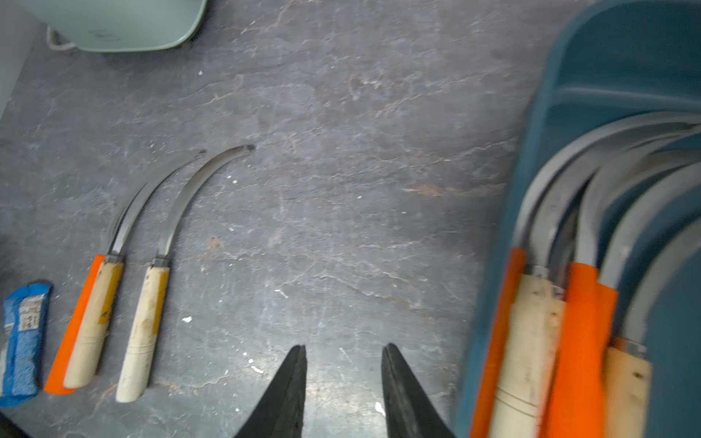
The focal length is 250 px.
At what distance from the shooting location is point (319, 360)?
23.6 cm

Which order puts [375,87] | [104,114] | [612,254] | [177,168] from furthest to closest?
[104,114], [177,168], [375,87], [612,254]

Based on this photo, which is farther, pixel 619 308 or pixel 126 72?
pixel 126 72

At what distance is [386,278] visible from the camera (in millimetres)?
234

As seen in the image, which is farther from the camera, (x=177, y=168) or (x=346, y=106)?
(x=177, y=168)

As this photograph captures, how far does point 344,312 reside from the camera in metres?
0.238

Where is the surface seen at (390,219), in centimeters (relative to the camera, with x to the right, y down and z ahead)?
(4.5, 0.1, 24.2)

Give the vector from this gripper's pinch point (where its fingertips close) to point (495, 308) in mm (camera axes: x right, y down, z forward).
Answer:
(90, -1, 51)

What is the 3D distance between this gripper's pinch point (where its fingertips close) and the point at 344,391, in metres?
0.164

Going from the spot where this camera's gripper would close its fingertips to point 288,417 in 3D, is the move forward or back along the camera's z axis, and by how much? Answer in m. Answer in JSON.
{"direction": "back", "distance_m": 0.026}

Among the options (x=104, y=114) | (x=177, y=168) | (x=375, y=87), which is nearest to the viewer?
(x=375, y=87)

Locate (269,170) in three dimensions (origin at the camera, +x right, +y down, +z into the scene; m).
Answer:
(-0.085, -0.051, 0.280)

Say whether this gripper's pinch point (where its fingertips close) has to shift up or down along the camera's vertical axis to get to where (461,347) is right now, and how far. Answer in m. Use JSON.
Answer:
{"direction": "down", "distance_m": 0.053}

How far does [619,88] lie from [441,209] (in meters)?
0.165

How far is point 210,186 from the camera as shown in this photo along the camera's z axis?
295 millimetres

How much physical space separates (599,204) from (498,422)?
0.167 metres

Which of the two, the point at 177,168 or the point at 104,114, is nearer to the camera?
the point at 177,168

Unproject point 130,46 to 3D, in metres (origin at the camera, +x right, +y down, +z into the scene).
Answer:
(-0.286, -0.214, 0.327)

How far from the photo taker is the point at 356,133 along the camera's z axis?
10.40 inches

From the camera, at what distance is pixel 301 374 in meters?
0.084

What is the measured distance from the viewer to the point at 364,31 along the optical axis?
0.924ft

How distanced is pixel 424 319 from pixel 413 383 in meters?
0.161

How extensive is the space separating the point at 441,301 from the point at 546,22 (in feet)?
0.888

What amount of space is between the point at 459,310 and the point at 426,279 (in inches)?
1.42

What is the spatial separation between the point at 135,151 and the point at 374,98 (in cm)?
32.2

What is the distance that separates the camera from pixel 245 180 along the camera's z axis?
285mm

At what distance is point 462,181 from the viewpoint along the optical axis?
0.762 feet
